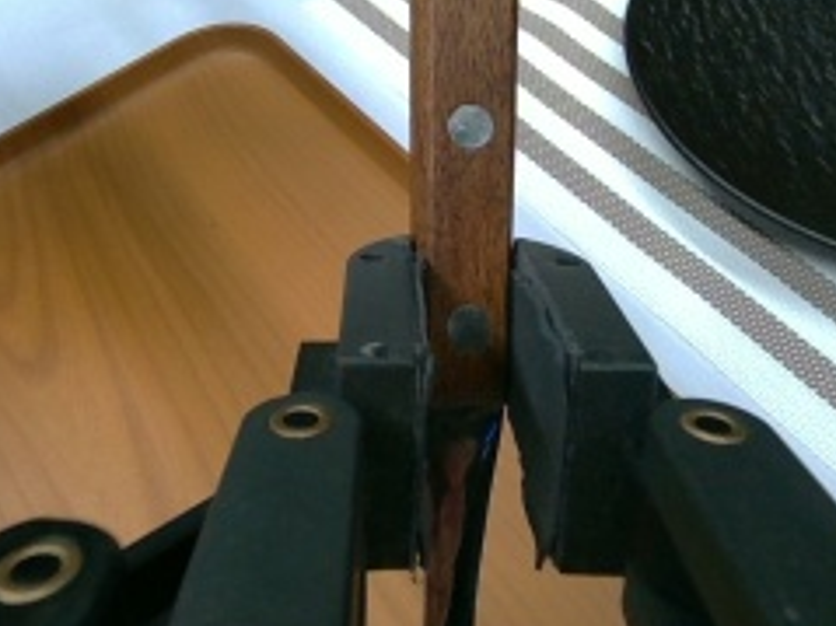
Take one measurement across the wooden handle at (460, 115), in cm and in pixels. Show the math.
Physical size ≈ 1.1 cm
Endpoints: (414, 115), (512, 115)
Size in the image = 512 − 414 = 98 px
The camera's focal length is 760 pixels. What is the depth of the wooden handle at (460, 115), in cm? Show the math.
Depth = focal length × physical size ÷ size in the image = 760 × 1.1 ÷ 98 = 8.5 cm
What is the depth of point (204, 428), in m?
0.232
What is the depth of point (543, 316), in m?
0.080
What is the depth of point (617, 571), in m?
0.076
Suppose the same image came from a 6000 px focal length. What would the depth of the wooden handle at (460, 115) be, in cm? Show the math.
Depth = focal length × physical size ÷ size in the image = 6000 × 1.1 ÷ 98 = 67.3 cm
